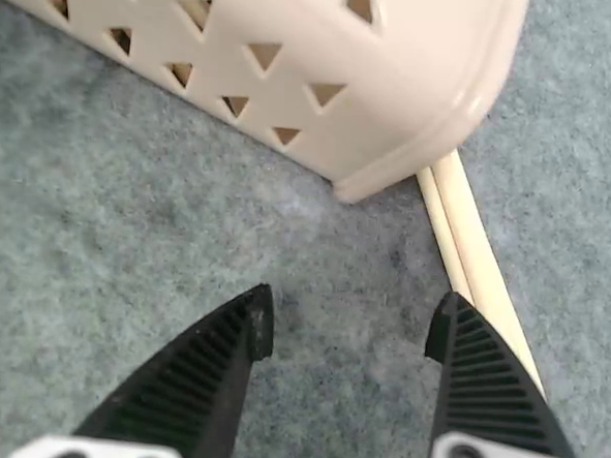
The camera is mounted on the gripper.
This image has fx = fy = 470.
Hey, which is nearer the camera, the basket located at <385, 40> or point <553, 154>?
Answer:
Closer: the basket located at <385, 40>
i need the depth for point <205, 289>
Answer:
Depth: 5.7 inches.
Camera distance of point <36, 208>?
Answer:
About 5.2 inches.
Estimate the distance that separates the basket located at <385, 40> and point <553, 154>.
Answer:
I get 5.3 inches.
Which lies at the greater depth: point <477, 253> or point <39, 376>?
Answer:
Point <477, 253> is the more distant one.
